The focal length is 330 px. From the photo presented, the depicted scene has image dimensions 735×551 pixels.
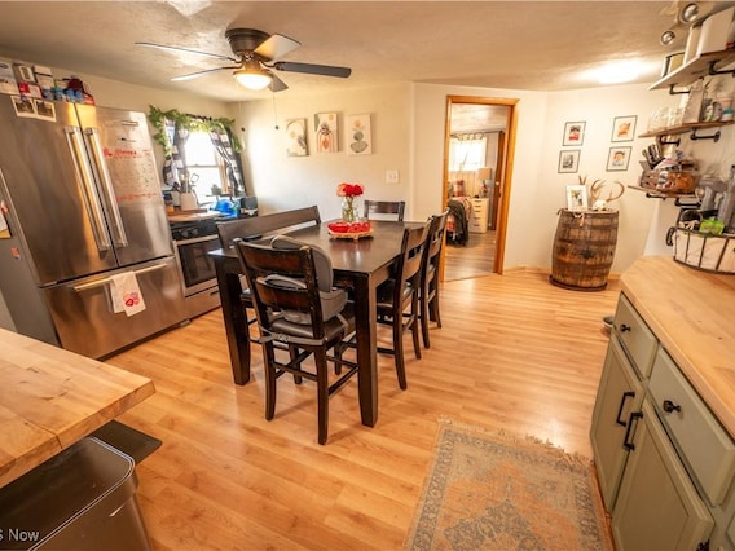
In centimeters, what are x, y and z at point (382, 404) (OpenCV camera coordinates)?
(9, 76, 194)

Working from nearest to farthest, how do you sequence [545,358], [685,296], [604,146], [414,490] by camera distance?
[685,296] → [414,490] → [545,358] → [604,146]

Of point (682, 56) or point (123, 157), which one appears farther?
point (123, 157)

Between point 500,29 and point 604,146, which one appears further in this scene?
point 604,146

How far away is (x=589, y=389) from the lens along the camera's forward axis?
196 cm

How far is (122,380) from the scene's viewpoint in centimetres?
85

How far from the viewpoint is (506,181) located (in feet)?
12.6

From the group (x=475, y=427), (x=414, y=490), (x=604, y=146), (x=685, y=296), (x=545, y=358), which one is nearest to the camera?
(x=685, y=296)

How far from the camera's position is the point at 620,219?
11.8 feet

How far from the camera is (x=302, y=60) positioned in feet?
8.31

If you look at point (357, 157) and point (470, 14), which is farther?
point (357, 157)

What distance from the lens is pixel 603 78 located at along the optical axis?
9.94ft

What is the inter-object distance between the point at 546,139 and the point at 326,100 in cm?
258

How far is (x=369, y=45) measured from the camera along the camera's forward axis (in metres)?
2.24

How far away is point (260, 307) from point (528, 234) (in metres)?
3.63

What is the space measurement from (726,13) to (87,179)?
372 centimetres

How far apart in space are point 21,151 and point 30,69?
0.54 m

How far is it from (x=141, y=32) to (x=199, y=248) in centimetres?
165

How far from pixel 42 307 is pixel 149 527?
174 centimetres

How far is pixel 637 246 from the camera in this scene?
3.59 metres

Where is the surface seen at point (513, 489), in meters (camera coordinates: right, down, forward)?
(0.63, 0.93, 1.38)

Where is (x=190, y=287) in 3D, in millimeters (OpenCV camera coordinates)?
(-1614, 114, 3080)

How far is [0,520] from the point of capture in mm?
859
